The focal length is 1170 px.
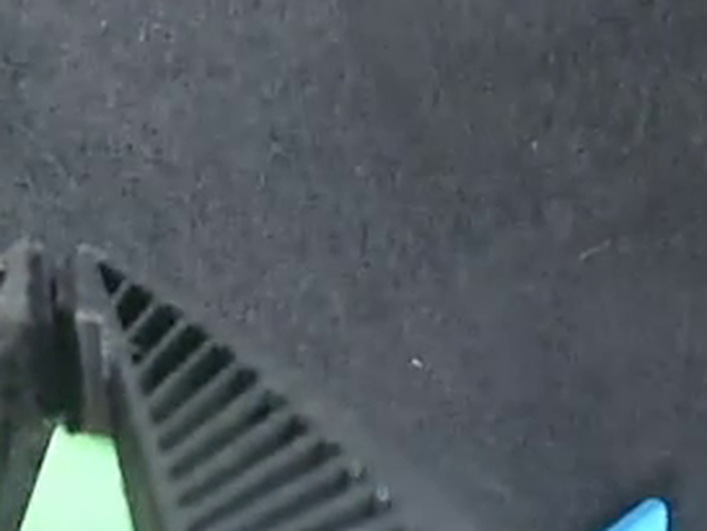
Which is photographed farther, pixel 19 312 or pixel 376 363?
pixel 376 363

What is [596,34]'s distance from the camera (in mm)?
178

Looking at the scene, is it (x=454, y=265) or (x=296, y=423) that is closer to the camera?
(x=296, y=423)

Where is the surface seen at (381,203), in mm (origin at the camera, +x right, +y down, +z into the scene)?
(4, -9, 179)

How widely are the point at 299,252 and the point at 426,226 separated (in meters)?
0.019

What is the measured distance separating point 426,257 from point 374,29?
3.5cm

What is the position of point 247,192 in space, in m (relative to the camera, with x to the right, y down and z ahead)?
(-0.016, -0.011, 0.181)

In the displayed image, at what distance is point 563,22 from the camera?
0.586ft

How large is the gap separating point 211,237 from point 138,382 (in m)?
0.076

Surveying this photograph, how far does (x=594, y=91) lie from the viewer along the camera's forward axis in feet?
0.583

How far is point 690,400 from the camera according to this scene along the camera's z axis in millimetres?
176

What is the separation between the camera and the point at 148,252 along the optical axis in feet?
0.595

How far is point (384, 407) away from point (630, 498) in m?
0.035

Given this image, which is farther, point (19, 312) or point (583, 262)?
point (583, 262)

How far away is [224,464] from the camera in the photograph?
0.317ft

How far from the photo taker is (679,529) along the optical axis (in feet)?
0.574

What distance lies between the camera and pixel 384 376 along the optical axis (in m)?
0.179

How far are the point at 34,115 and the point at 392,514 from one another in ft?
0.370

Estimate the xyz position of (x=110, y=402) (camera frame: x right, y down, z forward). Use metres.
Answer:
(-0.023, 0.013, 0.113)

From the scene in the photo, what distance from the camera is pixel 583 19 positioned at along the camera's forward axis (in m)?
0.178

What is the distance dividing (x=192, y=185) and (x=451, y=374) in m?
0.047
